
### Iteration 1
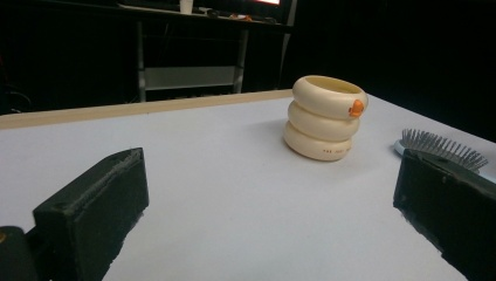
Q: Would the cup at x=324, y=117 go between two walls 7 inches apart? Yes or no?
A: Yes

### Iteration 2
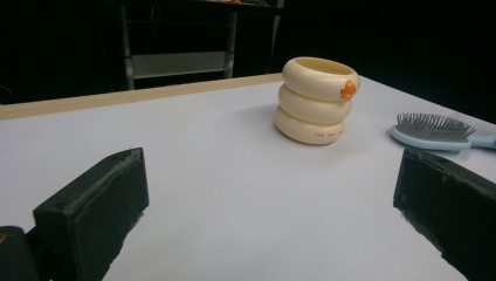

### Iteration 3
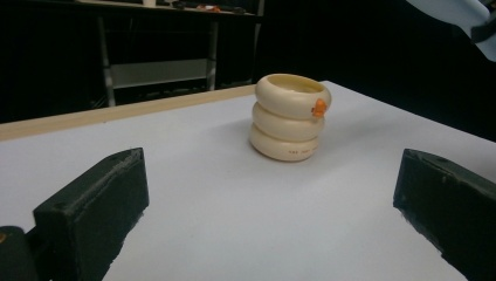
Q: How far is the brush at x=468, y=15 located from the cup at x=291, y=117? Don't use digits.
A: Eight inches
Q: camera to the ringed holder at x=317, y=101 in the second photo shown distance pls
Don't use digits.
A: Twelve inches
